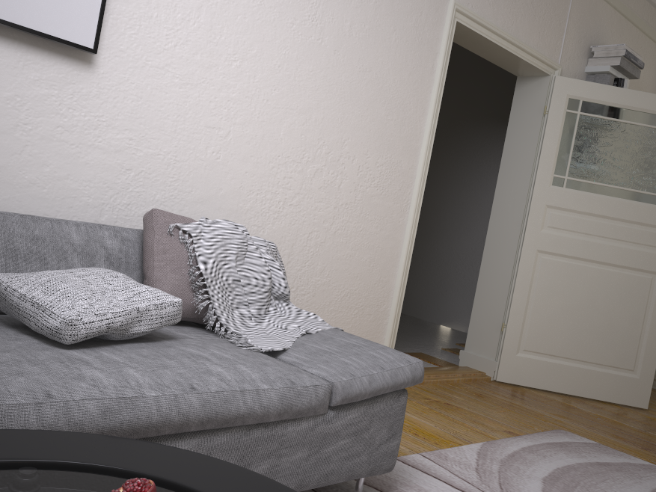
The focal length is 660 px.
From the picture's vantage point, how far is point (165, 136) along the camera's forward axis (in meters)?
2.75

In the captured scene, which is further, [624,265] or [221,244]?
[624,265]

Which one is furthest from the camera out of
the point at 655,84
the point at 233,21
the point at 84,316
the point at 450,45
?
the point at 655,84

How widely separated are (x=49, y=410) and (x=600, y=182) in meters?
4.05

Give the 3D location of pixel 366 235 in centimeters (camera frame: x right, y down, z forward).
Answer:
(21, -6, 361)

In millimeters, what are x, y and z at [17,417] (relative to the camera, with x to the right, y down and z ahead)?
(-629, 348, 1370)

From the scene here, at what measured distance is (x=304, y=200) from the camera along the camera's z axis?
3.28m

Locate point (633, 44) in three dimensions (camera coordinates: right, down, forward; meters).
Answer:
(2.49, -1.64, 5.31)

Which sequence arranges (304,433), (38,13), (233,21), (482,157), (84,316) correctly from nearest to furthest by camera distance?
(84,316) < (304,433) < (38,13) < (233,21) < (482,157)

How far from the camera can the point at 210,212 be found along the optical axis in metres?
2.94

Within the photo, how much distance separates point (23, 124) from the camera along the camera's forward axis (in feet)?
7.82

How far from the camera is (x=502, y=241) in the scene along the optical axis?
185 inches

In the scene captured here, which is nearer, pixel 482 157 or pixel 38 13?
pixel 38 13

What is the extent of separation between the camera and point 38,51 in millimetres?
2377

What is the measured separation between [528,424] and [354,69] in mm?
2134

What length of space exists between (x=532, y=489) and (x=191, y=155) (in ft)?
6.38

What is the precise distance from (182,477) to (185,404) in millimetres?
530

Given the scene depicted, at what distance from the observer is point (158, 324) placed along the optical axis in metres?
1.95

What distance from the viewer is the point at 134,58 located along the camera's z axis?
2.61 metres

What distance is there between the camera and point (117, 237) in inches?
92.5

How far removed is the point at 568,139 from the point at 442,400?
2045mm

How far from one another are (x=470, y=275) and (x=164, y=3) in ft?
16.7
